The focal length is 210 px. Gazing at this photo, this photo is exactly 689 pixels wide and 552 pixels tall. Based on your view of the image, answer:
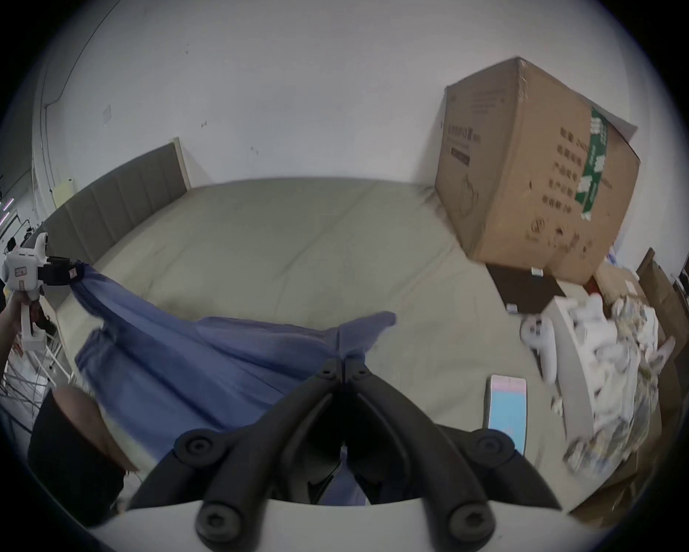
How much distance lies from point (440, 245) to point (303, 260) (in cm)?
33.9

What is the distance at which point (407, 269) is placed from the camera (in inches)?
16.65

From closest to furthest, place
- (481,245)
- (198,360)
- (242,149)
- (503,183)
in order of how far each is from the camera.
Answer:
(198,360) < (503,183) < (481,245) < (242,149)

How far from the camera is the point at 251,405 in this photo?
0.204 metres

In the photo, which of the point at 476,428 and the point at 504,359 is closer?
the point at 476,428

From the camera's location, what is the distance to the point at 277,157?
91.8 centimetres

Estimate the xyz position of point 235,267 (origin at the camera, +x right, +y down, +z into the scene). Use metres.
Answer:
(-0.243, -0.018, 0.428)

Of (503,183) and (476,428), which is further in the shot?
(503,183)

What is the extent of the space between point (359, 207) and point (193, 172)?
1163 mm

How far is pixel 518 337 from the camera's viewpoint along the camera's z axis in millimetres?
286

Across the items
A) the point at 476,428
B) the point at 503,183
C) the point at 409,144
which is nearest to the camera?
the point at 476,428

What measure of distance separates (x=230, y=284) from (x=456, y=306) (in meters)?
0.443

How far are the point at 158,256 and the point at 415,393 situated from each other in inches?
28.90

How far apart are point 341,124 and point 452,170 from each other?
52.8 centimetres

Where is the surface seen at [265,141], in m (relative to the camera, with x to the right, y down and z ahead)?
(-0.396, -0.679, 0.865)

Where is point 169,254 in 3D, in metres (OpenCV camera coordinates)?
(-0.520, -0.062, 0.478)

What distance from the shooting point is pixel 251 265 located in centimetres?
43.2

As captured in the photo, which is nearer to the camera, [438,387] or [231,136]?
[438,387]

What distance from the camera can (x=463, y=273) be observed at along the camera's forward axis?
0.417 metres

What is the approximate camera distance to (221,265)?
1.418ft

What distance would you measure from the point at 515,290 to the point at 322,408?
0.501 m

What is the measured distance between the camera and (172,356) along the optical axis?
0.239 m

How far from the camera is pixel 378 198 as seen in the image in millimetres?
717
